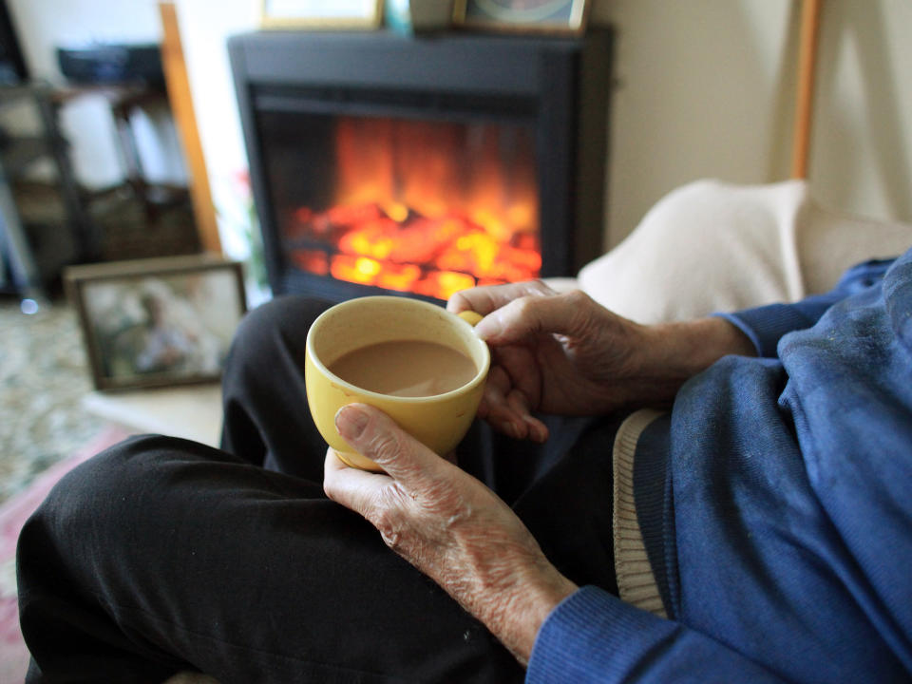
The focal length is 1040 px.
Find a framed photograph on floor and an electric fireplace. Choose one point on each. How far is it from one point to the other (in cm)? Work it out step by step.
Framed photograph on floor: pixel (158, 318), depth ~ 135.3 cm
Electric fireplace: pixel (423, 157), depth ~ 150.5 cm
Offset across the image ~ 41.4 cm
Depth offset = 150.5 - 135.3 = 15.2 cm
Total distance = sqrt(offset across the image**2 + depth offset**2) = sqrt(41.4**2 + 15.2**2) = 44.1 cm
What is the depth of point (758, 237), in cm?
97.2
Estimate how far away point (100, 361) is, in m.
1.353
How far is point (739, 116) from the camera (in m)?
1.286
